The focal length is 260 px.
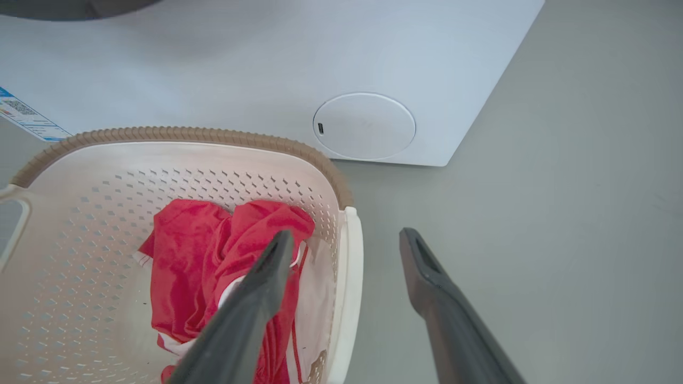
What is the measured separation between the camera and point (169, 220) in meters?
0.260

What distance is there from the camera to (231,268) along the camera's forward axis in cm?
19.6

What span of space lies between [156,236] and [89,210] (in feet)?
0.197

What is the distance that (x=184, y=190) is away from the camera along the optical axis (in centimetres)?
24.8

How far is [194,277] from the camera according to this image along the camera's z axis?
0.806 ft

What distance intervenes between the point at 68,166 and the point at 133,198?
0.063 metres

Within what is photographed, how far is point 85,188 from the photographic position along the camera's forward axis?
21.4cm

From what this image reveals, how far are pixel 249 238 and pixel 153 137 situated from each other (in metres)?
0.106

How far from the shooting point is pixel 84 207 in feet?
0.735

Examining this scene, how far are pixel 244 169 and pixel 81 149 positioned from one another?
11.8 centimetres

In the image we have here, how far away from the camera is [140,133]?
19.3cm

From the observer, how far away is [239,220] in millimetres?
217

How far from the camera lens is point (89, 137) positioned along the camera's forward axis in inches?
7.32

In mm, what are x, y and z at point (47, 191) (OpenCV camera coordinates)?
(-225, 0, 190)

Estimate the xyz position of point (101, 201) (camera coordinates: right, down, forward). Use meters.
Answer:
(-0.218, 0.009, 0.232)

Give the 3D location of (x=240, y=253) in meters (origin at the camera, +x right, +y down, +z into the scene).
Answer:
(-0.075, 0.046, 0.197)
